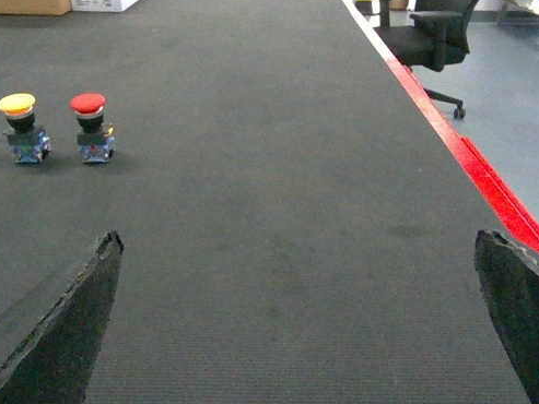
* **fingertip plane to the red strip at (512, 212):** 0.29 meters.
* **the red strip at (512, 212) offset from gripper (L/R):** Right: 0.26 meters.
